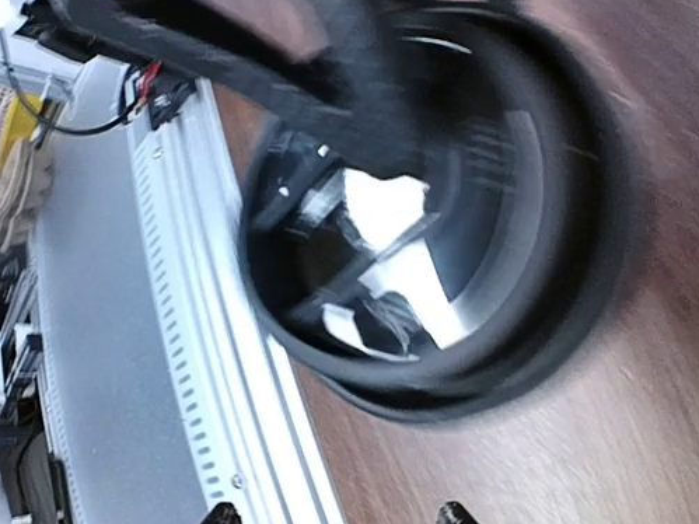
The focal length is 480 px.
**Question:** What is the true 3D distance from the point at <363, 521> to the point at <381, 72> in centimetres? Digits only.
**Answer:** 23

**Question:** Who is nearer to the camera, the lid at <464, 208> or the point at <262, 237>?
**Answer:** lid at <464, 208>

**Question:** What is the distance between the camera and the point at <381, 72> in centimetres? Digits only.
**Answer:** 7

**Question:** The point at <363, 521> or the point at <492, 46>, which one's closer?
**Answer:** point at <492, 46>

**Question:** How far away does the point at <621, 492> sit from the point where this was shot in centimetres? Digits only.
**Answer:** 15

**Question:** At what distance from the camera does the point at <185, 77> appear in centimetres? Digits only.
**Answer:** 37

